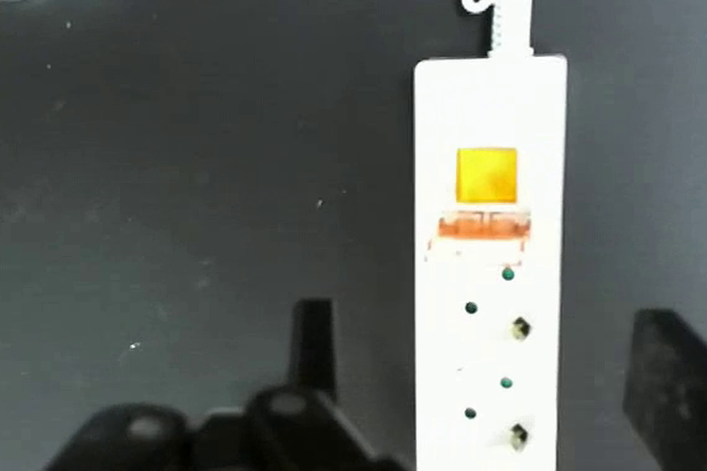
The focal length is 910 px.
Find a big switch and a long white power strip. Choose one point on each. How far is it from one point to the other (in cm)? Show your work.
Big switch: pixel (487, 174), depth ≈ 34.1 cm
Long white power strip: pixel (490, 99), depth ≈ 33.6 cm
Gap across the image ≈ 2.7 cm
Depth gap = 34.1 − 33.6 = 0.5 cm
Total distance = √(gap across the image² + depth gap²) = √(2.7² + 0.5²) = 2.7 cm
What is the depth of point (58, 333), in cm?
42.5
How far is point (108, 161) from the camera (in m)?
0.397
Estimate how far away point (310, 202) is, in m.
0.372
